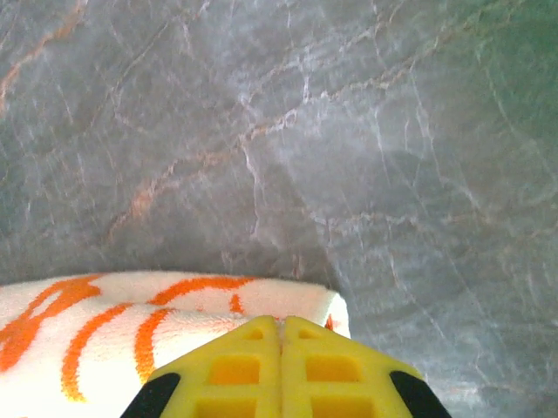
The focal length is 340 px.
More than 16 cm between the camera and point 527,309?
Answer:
No
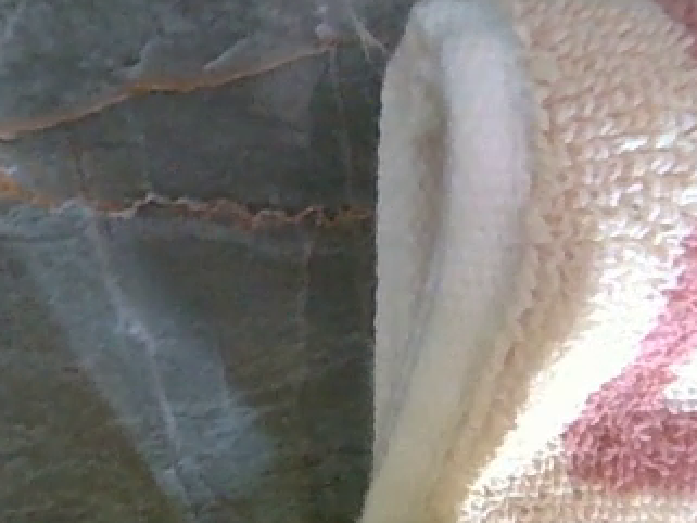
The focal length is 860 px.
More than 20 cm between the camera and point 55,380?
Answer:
No
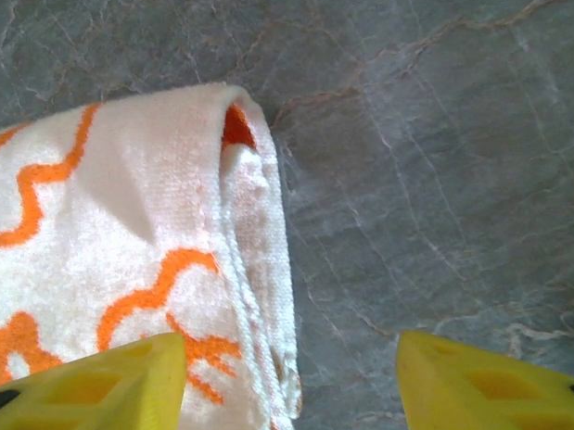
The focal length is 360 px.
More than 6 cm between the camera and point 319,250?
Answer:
Yes
